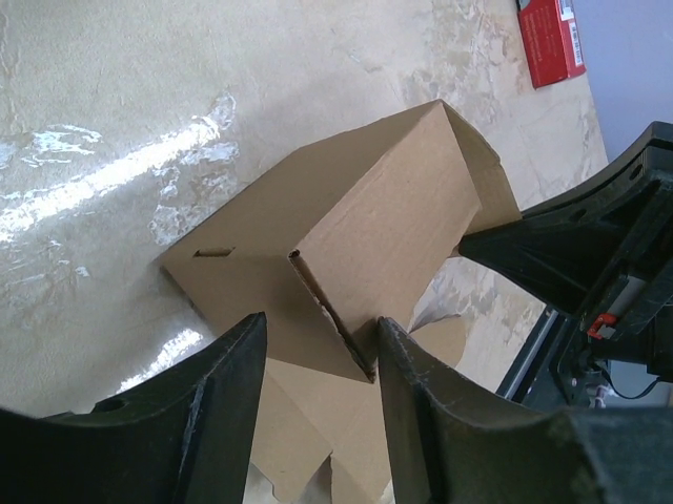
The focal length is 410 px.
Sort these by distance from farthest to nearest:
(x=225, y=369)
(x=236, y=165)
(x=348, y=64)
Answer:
(x=348, y=64), (x=236, y=165), (x=225, y=369)

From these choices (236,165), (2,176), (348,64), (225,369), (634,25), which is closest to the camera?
(225,369)

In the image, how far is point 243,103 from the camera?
0.23 metres

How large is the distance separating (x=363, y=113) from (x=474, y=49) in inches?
6.80

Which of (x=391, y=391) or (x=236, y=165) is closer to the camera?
(x=391, y=391)

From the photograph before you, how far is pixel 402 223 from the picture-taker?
16.3 cm

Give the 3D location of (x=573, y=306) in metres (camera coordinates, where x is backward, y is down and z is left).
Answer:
(-0.234, 0.029, -0.132)

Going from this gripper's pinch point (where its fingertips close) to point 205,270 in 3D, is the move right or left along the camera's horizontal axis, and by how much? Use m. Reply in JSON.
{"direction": "left", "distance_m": 0.049}

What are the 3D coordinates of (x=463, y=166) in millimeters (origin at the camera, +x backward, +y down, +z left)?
(-194, -42, -57)

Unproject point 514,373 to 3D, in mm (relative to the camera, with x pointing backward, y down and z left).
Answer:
(-420, 122, -177)

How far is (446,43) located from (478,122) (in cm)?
7.7

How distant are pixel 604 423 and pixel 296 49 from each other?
0.888 ft

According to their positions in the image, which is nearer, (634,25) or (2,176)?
(2,176)

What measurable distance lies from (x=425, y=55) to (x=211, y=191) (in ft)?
0.74

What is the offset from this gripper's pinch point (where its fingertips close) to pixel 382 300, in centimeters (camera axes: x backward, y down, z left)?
(-0.5, -0.7, -2.3)

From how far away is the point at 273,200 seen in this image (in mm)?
182

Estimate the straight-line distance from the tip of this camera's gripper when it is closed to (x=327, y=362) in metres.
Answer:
0.02

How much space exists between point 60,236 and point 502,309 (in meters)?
0.37

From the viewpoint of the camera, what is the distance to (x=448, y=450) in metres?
0.06

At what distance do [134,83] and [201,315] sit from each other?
0.12 m

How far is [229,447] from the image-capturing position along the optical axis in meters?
0.10

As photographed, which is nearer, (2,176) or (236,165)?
(2,176)

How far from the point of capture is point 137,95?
197 mm

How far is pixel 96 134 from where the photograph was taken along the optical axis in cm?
18.6

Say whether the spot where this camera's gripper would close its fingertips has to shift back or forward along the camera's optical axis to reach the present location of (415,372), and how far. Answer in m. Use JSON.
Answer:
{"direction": "back", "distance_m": 0.057}

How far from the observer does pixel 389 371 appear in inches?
4.39

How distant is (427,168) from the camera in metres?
0.17
